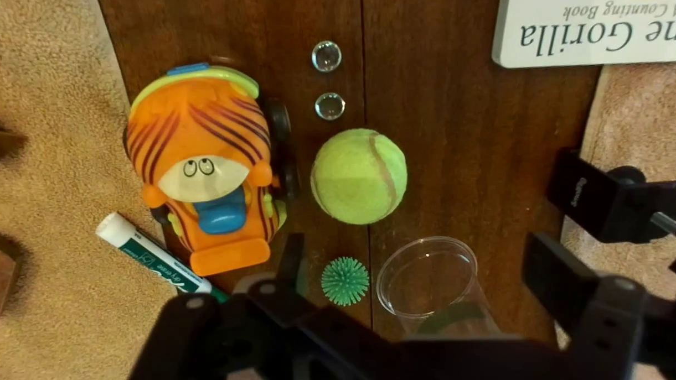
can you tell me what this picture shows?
a dark wooden surface with tan cloth on both sides, holding an orange toy car, a tennis ball, a green marker, a small spiky ball, two clear glass-like beads, a clear plastic cup and part of a white book, with black gripper parts at the edge.
Tell me the distance from the viewpoint to the cup at pixel (455, 315). (Unit: millimeters)
around 294mm
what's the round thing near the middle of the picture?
a tennis ball
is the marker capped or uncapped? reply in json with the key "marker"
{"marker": "capped"}
